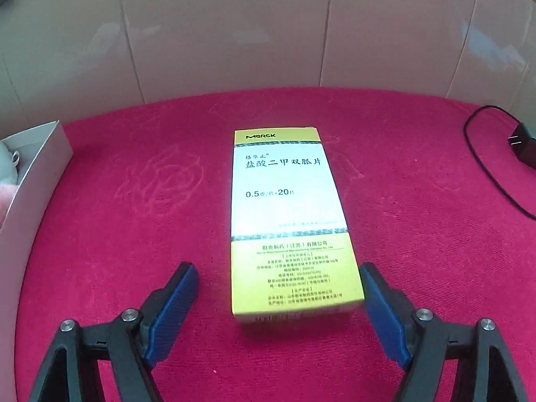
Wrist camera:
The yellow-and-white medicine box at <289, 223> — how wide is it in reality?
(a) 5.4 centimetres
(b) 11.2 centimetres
(a) 5.4 centimetres
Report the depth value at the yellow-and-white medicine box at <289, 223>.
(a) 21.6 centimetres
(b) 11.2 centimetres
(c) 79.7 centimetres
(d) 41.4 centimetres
(b) 11.2 centimetres
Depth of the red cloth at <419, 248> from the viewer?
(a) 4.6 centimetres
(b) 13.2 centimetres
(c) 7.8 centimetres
(b) 13.2 centimetres
